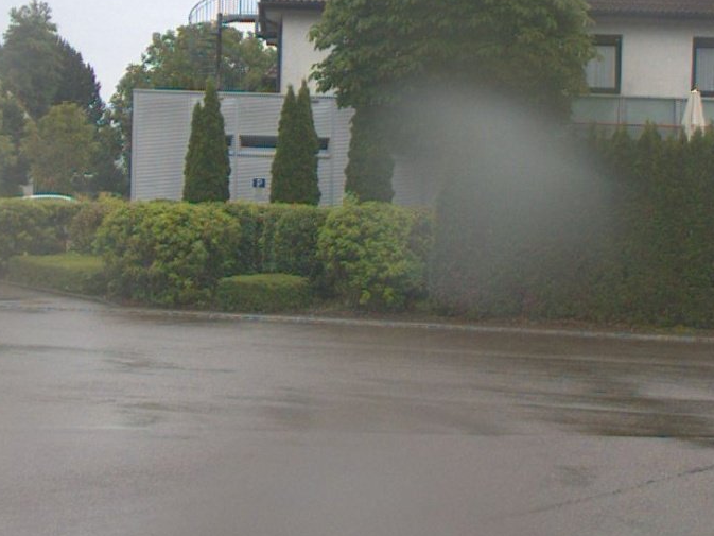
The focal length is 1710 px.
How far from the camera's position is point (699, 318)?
86.1ft

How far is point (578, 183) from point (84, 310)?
813cm

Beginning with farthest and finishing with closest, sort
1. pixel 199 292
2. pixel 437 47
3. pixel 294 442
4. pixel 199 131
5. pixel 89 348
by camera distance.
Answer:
pixel 199 131 > pixel 437 47 > pixel 199 292 > pixel 89 348 > pixel 294 442

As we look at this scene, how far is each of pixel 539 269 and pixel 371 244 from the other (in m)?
2.69

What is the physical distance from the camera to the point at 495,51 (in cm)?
3048

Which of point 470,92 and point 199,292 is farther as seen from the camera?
point 470,92

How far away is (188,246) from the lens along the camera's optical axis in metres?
28.3

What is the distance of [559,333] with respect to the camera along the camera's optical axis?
2570cm

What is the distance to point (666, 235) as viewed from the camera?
2630cm

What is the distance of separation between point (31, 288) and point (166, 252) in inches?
171

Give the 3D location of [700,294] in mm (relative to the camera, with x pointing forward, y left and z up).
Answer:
(26192, -5158, -375)

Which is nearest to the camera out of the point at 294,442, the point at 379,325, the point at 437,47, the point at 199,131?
the point at 294,442

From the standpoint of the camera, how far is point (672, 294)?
26.3 m

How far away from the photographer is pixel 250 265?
31.7 meters

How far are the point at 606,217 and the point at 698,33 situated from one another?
75.0ft

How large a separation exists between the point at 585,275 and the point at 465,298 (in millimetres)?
1907

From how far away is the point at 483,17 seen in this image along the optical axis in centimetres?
3064

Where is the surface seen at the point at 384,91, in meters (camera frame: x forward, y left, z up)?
(31.19, -0.50, 3.06)

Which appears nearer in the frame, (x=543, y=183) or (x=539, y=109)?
(x=543, y=183)

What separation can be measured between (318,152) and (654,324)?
15.1 meters

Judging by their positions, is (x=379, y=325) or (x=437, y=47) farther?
(x=437, y=47)

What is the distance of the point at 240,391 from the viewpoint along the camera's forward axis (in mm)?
15217

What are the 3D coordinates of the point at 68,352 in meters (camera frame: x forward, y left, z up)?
(19.24, 3.25, -0.92)
